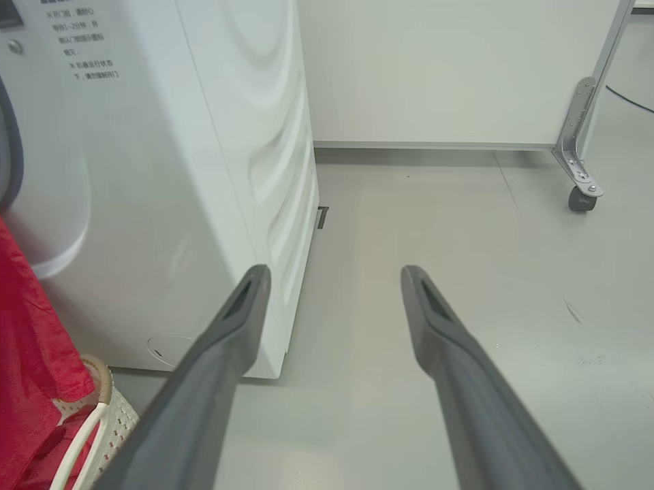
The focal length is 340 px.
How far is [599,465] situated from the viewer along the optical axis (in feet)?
1.21

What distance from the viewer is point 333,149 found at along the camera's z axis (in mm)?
1065

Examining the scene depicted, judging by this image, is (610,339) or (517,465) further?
(610,339)

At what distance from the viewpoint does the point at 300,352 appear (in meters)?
0.52

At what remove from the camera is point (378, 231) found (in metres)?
0.74

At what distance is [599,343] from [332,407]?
1.353ft

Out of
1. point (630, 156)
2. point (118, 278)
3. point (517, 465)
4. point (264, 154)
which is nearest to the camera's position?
point (517, 465)

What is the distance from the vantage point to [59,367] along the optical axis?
343mm

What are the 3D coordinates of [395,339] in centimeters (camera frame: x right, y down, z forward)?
(10.6, 15.1, 52.9)

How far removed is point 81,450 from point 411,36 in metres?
0.86

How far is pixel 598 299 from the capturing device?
21.78 inches

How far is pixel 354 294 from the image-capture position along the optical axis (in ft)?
1.99

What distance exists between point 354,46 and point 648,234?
0.71 meters

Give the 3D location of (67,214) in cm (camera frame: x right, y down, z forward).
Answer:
(-23.7, -2.8, 29.6)

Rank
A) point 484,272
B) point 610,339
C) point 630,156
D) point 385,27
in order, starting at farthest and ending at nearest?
point 630,156, point 385,27, point 484,272, point 610,339

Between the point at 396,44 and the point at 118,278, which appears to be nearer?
the point at 118,278

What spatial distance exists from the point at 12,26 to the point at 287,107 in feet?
1.13

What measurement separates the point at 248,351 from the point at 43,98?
0.858 ft

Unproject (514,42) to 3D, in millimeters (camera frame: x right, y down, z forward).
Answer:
(371, -405, 698)

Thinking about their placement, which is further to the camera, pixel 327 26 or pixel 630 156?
pixel 630 156

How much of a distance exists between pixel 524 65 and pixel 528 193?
0.882ft

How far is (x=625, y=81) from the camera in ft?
4.94

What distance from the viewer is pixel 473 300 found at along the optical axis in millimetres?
574
